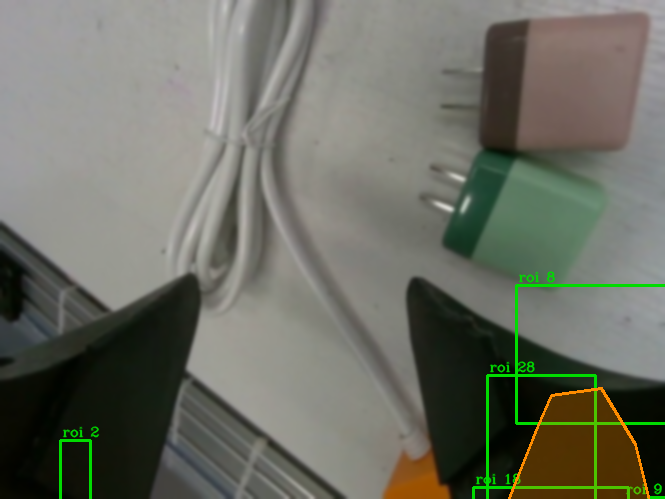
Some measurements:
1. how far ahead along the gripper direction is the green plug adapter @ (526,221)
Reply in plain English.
17 millimeters more.
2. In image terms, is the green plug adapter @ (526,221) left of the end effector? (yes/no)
no
